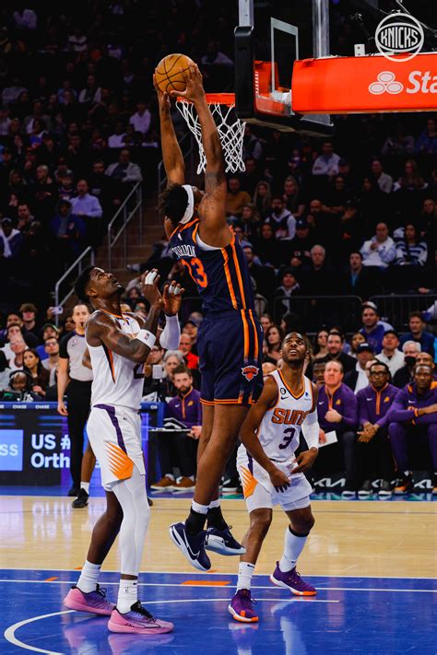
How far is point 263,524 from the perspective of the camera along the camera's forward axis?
7.36 meters

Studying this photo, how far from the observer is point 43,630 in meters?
6.62

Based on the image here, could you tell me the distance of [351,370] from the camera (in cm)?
1384

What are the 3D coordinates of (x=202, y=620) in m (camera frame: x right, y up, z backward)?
(-0.10, -1.87, -6.91)

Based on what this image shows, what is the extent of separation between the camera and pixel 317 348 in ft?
49.8

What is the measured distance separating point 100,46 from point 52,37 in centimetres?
126

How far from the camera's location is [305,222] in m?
17.1

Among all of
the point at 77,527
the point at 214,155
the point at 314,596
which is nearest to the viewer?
the point at 214,155

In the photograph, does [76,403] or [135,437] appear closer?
[135,437]

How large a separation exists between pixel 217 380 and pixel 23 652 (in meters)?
1.95

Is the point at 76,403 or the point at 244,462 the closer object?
the point at 244,462

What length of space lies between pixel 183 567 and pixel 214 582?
25.6 inches

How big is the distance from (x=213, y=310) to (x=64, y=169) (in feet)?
45.6

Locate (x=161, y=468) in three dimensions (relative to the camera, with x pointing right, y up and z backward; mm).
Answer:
(-708, -1761, -13492)

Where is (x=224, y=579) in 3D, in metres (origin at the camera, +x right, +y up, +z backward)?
(0.05, -1.92, -8.22)

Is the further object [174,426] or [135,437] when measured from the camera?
[174,426]

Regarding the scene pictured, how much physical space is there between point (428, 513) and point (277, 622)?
494 cm

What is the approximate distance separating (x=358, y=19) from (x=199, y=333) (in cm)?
331

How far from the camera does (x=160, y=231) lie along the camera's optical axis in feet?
66.0

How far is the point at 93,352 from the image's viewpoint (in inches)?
280

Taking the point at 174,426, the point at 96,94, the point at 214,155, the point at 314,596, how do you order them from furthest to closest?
1. the point at 96,94
2. the point at 174,426
3. the point at 314,596
4. the point at 214,155

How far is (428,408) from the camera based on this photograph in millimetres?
12500

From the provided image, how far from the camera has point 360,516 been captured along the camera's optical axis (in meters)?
11.3
